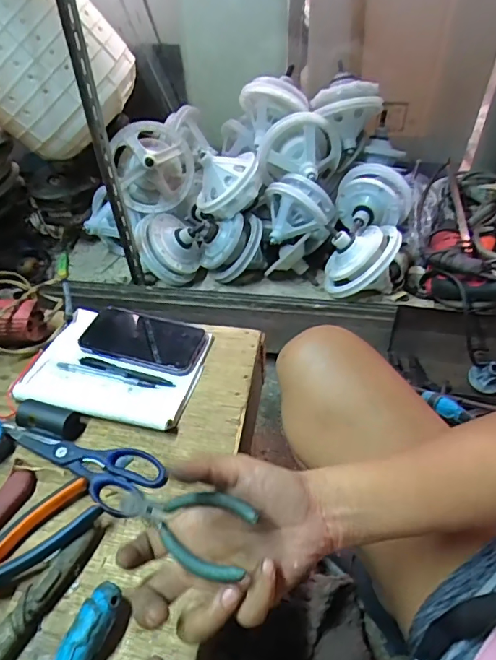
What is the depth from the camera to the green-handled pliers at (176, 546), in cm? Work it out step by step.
Opposite edges: (126, 495), (255, 523)
Physical size across the view ≈ 8.8 cm
Size in pixels = sqrt((255 - 126)^2 + (523 - 495)^2) = 132 px
Focal length ≈ 490 px
Distance from the camera = focal length * physical size / size in pixels = 490 * 8.8 / 132 = 32.7 cm
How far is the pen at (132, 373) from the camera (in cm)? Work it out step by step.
Opposite edges: (80, 359), (172, 386)
Physical size across the view ≈ 12.3 cm
Size in pixels = sqrt((172 - 80)^2 + (386 - 359)^2) = 96 px
Distance from the camera = focal length * physical size / size in pixels = 490 * 12.3 / 96 = 62.8 cm
